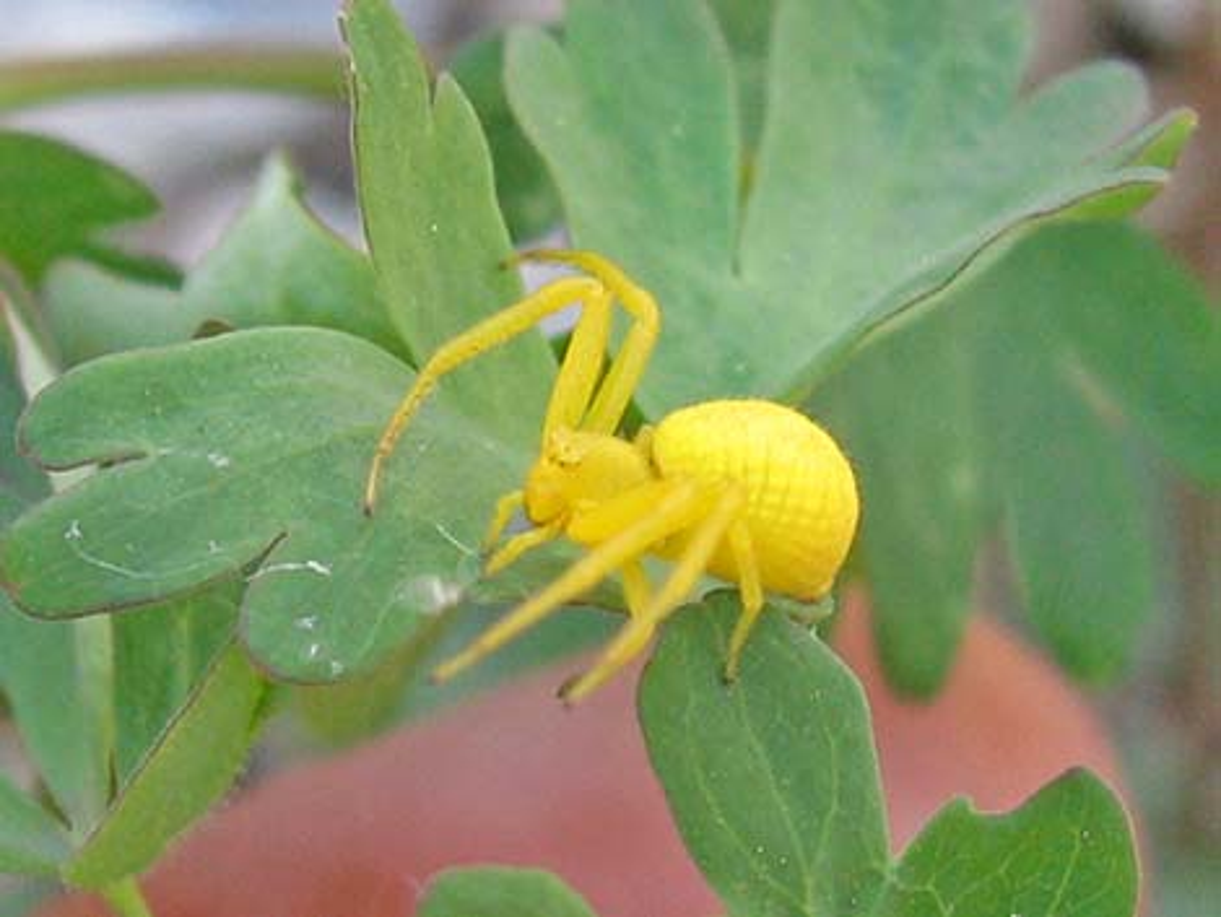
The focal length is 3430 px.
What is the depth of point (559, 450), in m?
0.084
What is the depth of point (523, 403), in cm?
8.6
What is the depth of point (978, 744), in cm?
12.2
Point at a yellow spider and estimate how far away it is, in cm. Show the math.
Location: (650, 484)
Endpoints: (437, 354), (827, 583)
Apparent size = sqrt((827 - 437)**2 + (583 - 354)**2) = 452 px
Real size ~ 1.1 cm
Depth = focal length * real size / apparent size = 3430 * 1.1 / 452 = 8.3 cm
